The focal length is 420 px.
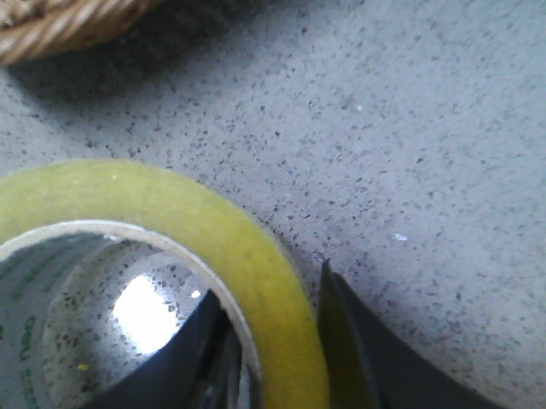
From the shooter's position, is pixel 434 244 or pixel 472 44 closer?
pixel 434 244

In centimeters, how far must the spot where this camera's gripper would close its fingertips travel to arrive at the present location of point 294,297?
2.4

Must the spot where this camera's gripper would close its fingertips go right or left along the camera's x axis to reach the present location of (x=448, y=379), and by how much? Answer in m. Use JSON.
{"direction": "right", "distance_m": 0.025}

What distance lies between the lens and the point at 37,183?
0.099 m

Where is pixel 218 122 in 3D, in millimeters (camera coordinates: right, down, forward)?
(-23, -33, 190)

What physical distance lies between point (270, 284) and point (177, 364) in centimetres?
2.7

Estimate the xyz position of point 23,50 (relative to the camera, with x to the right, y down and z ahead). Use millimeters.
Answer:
(-71, -42, 122)

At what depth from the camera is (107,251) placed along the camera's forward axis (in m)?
0.171

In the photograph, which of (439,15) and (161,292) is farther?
(439,15)

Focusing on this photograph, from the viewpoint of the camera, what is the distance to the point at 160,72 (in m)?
0.193

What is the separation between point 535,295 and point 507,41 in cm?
12.4

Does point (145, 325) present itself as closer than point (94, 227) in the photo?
No

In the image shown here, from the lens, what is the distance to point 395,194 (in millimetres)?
189

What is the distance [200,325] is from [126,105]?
13.1 centimetres

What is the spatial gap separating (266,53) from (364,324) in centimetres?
14.8

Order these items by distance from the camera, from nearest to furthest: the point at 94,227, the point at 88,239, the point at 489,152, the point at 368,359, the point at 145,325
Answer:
the point at 368,359, the point at 94,227, the point at 88,239, the point at 145,325, the point at 489,152

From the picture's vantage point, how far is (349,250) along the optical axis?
181 mm

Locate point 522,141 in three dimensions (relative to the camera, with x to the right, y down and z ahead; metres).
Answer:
(0.119, -0.025, 0.200)

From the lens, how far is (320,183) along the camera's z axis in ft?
0.614

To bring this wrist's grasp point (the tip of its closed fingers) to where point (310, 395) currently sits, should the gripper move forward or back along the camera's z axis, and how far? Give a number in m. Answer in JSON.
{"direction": "back", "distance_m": 0.024}

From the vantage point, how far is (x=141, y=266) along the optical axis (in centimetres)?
17.3

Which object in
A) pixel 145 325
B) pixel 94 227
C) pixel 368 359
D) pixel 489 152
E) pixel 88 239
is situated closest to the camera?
pixel 368 359

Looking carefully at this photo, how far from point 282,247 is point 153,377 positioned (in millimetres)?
110

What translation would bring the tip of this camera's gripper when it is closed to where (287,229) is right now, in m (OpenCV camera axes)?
(0.005, -0.017, 0.065)

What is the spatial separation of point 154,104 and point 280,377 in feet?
0.451

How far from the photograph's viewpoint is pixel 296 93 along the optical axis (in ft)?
0.642

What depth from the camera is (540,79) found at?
208 mm
